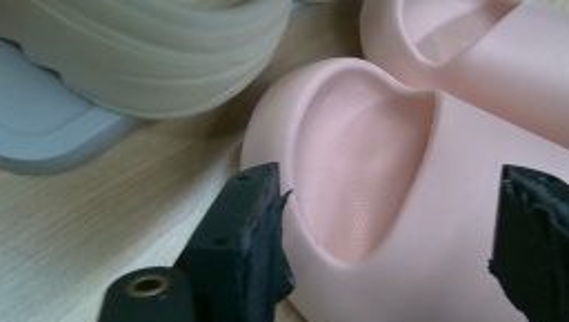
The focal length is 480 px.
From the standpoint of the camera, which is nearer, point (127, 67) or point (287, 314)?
point (127, 67)

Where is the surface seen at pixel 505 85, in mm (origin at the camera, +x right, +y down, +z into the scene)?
(94, -32, 199)

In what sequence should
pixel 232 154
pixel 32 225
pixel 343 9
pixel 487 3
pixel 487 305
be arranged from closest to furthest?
pixel 487 305 < pixel 32 225 < pixel 232 154 < pixel 487 3 < pixel 343 9

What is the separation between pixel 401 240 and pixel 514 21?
0.402 ft

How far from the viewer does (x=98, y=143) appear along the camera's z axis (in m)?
0.182

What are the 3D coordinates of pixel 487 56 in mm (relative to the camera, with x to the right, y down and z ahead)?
(87, -45, 200)

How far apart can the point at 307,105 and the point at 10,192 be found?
10.4 centimetres

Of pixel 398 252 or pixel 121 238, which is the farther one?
pixel 121 238

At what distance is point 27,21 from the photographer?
0.536 ft

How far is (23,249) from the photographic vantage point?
0.165 meters

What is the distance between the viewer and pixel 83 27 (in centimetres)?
15.2

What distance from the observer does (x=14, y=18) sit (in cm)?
16.8

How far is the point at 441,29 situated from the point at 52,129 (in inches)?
6.73

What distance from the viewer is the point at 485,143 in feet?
0.551

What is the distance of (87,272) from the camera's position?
0.550ft

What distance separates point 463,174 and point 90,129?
130 millimetres

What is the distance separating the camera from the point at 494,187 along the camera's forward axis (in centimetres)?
15.7

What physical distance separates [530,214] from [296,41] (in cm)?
17.6

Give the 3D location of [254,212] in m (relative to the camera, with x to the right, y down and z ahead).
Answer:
(-0.005, 0.009, 0.087)

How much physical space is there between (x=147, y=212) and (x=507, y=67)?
15.6cm

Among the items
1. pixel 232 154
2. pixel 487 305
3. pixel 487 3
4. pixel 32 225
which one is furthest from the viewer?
pixel 487 3

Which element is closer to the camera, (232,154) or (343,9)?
(232,154)

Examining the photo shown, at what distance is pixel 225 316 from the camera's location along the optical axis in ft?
0.252
